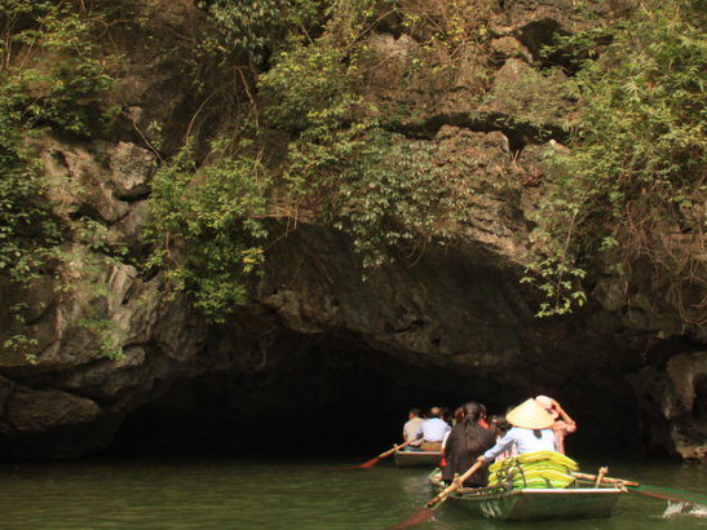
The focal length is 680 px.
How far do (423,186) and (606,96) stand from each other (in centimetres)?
304

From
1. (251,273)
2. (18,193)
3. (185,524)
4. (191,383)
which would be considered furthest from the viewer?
(191,383)

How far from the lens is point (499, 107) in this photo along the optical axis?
1039 cm

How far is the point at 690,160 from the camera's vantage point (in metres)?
9.04

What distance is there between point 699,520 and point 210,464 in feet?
27.8

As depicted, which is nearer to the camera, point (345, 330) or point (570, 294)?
point (570, 294)

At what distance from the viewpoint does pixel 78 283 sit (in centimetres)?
1024

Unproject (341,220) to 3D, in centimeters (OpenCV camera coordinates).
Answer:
(-17, -70, 1061)

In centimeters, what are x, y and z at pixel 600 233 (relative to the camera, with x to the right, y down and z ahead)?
(359, -46, 962)

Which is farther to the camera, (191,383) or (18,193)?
(191,383)

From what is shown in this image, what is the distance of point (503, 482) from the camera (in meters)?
6.70

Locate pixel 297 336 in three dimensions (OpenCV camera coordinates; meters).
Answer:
(-1.12, 1.45, 14.02)

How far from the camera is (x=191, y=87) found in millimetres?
12117

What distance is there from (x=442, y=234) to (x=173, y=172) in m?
4.61

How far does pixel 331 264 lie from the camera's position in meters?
11.6

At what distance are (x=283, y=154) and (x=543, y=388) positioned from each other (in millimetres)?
7125

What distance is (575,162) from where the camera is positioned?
9.45m

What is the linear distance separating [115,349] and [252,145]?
3.93 meters

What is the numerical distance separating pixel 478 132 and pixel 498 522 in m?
6.01

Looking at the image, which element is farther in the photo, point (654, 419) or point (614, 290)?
point (654, 419)

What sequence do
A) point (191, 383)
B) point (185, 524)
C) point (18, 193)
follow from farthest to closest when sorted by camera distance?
point (191, 383)
point (18, 193)
point (185, 524)

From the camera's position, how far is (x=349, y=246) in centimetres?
1124

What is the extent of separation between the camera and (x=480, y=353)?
11991 mm
